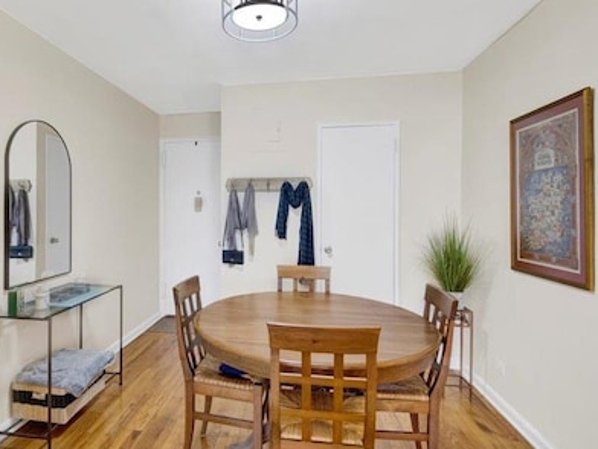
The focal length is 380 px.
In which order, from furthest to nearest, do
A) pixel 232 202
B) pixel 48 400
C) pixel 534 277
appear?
pixel 232 202
pixel 534 277
pixel 48 400

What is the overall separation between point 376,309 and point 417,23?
1847 millimetres

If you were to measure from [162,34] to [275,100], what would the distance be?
134 cm

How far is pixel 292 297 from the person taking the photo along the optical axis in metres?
2.62

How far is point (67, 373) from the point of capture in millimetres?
2193

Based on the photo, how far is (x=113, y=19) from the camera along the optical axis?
2171mm

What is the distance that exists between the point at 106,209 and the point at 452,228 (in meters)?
3.08

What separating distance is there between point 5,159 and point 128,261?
5.96ft

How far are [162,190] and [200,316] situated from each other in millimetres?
2787

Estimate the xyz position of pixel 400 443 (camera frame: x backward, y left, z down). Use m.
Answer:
(-2.44, -0.57, 1.30)

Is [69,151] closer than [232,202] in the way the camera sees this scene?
Yes

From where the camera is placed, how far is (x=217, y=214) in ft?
14.5

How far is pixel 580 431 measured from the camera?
2.16 m

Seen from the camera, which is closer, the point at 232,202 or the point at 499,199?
the point at 499,199

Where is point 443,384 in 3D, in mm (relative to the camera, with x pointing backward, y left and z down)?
(-1869, -620, 713)

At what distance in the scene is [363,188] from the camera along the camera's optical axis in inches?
142

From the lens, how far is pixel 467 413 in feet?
9.27

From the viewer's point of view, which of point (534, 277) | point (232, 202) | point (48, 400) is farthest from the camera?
point (232, 202)

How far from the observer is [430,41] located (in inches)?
114

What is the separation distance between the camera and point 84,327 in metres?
2.90

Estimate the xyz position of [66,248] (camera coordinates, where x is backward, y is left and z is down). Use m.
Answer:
(-2.63, 1.78, 0.18)

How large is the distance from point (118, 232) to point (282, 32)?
2325 mm

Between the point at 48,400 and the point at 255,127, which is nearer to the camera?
the point at 48,400
